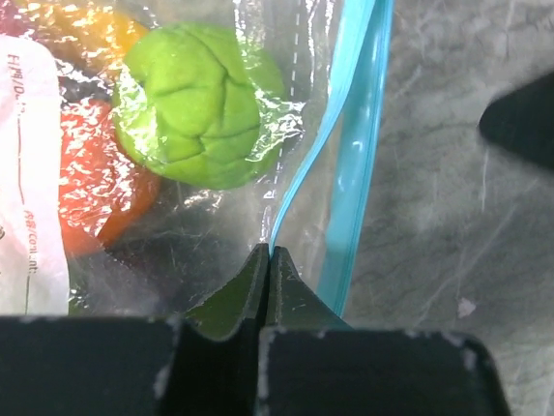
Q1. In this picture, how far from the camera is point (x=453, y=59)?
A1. 17.5 centimetres

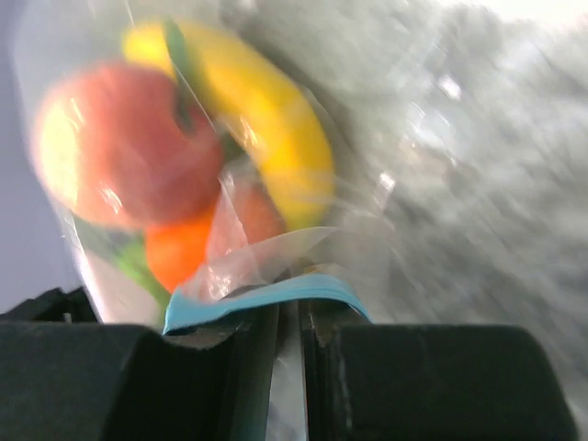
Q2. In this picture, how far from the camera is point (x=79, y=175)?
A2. 14.5 centimetres

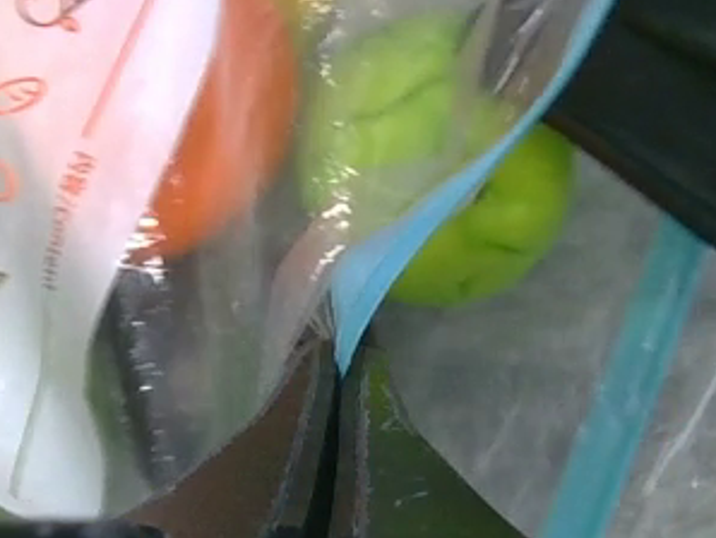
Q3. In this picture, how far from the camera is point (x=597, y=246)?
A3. 26.7 centimetres

